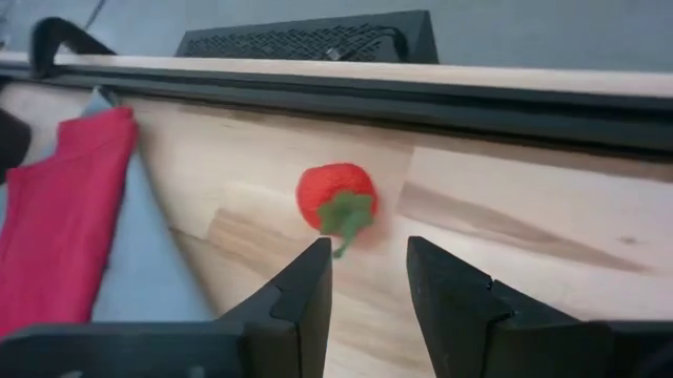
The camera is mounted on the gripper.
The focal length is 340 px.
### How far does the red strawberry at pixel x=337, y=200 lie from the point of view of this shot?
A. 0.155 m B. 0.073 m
A

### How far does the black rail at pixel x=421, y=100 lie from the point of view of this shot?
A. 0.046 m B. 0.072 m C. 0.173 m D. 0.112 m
C

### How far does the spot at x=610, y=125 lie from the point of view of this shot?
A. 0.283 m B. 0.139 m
B

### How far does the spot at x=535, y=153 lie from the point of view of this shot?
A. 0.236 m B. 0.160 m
B

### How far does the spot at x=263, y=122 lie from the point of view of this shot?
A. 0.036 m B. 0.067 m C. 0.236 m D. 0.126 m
C

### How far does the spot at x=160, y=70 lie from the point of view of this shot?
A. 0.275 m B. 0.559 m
A

